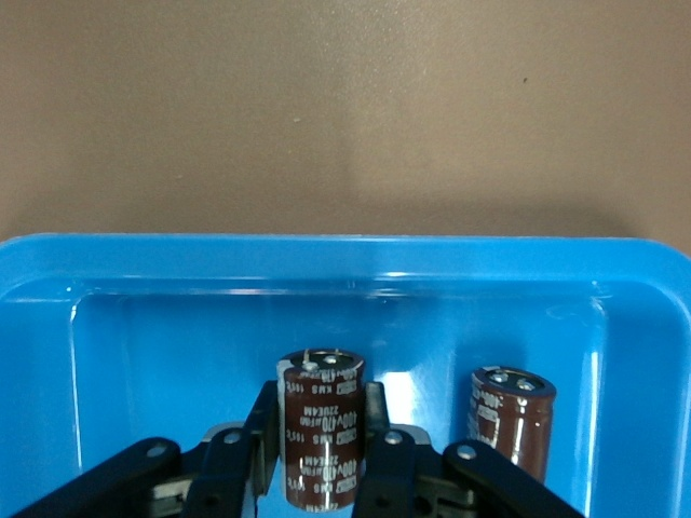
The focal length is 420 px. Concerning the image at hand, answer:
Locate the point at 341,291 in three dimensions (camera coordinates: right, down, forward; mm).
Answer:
(-3, 11, 166)

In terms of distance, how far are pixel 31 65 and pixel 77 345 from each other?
0.351 ft

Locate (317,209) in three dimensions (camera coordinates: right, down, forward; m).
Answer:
(-0.012, -0.021, 0.164)

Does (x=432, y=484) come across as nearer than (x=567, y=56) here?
Yes

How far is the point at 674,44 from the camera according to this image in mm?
161

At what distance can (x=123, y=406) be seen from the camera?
0.548ft

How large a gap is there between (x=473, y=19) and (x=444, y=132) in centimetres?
4.3

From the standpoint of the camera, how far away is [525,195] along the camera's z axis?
0.166 m

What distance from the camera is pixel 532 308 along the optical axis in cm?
16.9

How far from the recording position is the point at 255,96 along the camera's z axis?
15.9 centimetres

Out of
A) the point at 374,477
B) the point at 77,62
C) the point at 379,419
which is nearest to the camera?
the point at 374,477

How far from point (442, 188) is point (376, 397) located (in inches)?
3.28

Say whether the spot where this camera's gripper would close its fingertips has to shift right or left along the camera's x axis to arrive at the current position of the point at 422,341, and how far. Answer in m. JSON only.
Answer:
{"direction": "right", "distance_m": 0.040}

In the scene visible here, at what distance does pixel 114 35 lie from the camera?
15.5 centimetres

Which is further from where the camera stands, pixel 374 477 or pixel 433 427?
pixel 433 427

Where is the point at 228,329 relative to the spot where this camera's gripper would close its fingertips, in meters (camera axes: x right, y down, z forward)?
(-0.037, -0.036, 0.001)

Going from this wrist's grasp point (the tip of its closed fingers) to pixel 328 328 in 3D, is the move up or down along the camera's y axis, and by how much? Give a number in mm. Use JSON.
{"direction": "up", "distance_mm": 36}

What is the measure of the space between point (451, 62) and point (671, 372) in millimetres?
140

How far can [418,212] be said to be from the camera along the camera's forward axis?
0.165 meters

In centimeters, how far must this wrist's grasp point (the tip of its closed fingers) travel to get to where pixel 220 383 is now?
4.4

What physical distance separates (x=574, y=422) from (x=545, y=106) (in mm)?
131

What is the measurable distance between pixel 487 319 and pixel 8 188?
0.194m

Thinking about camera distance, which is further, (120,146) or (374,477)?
(120,146)

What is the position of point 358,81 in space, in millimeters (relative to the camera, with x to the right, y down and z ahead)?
(4, -70, 159)

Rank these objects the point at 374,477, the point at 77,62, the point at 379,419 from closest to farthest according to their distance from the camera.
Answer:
the point at 374,477, the point at 379,419, the point at 77,62

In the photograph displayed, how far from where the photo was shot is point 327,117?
0.160 m

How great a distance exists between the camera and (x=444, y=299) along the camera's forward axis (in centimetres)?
16.8
